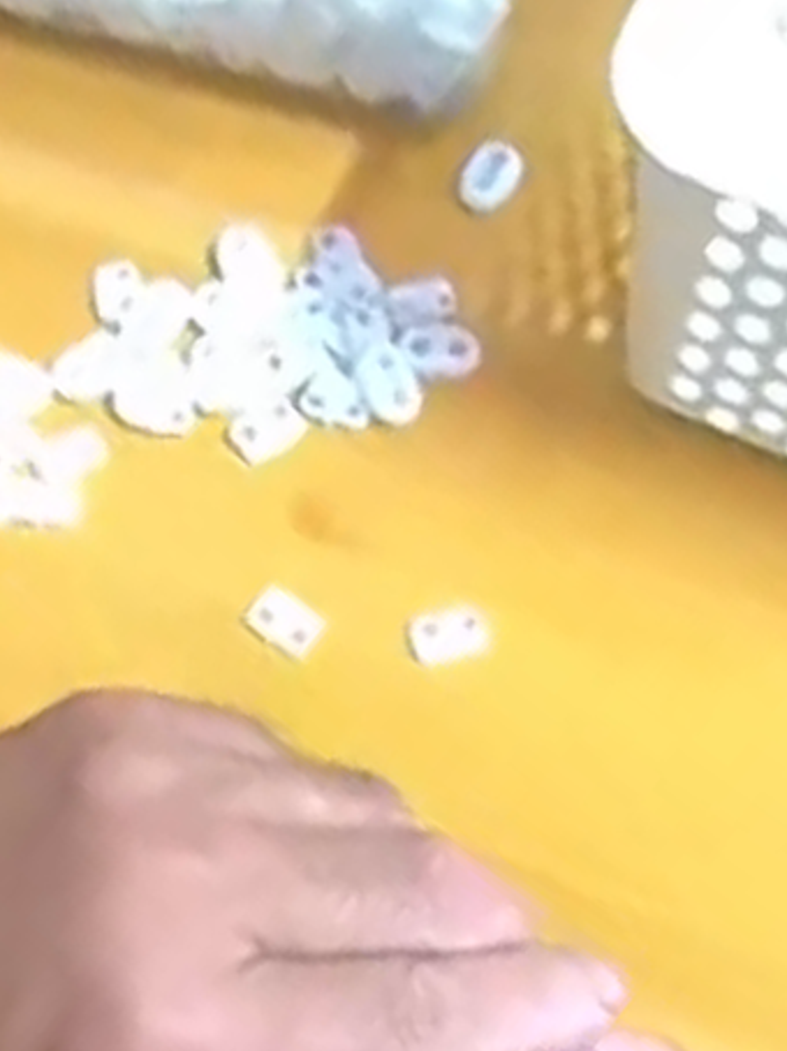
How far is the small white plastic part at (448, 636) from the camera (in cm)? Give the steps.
Edge pixels: (405, 636), (493, 636)
True size ≈ 2.2 cm
Size in pixels = 493 - 405 = 88 px
Focal length ≈ 1760 px
Depth = focal length · true size / size in pixels = 1760 · 2.2 / 88 = 44.0 cm
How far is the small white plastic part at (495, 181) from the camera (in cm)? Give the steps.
Edge pixels: (513, 145), (466, 208)
True size ≈ 2.2 cm
Size in pixels = √((513 - 466)² + (208 - 145)²) = 79 px
Depth = focal length · true size / size in pixels = 1760 · 2.2 / 79 = 49.0 cm
